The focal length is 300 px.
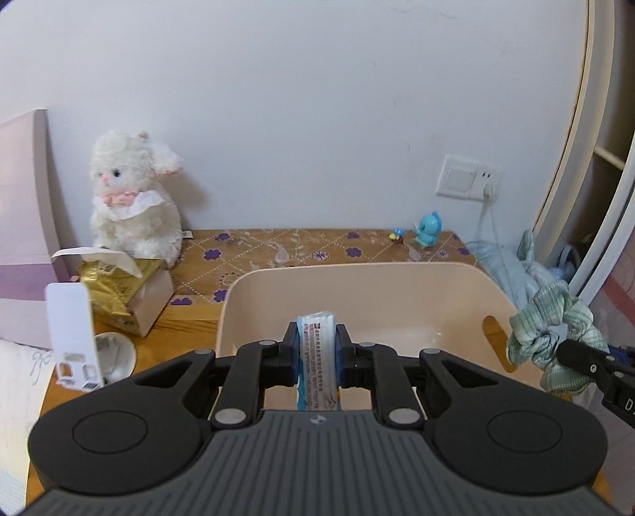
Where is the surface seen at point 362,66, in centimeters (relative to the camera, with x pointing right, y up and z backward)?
(7.2, 31.9, -41.1)

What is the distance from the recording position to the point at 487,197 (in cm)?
60.3

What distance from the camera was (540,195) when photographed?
63.6 cm

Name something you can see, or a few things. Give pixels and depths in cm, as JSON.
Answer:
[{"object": "white plush bunny", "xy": [131, 202], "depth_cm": 36.5}, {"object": "floral mat", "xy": [297, 246], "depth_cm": 53.4}, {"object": "beige plastic bin", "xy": [357, 278], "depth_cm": 31.8}, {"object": "gold tissue box", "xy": [123, 293], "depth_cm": 30.4}, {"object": "small tissue packet", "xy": [317, 337], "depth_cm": 13.2}]

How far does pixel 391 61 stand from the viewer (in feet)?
1.345

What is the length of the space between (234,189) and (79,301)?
1.129 feet

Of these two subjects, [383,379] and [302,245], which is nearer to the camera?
[383,379]

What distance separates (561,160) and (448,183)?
0.400 m

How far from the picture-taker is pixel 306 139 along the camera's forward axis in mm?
480

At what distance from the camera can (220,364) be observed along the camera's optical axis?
0.092m

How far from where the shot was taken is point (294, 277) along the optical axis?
0.986ft

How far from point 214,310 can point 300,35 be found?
438 mm

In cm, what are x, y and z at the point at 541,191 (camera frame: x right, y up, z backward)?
(61.2, 18.7, -63.0)

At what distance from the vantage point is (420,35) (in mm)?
381

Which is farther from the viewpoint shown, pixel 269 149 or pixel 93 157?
pixel 269 149

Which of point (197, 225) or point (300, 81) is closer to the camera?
point (300, 81)

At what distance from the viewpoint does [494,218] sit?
65.8 cm

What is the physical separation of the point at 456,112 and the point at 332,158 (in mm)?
264
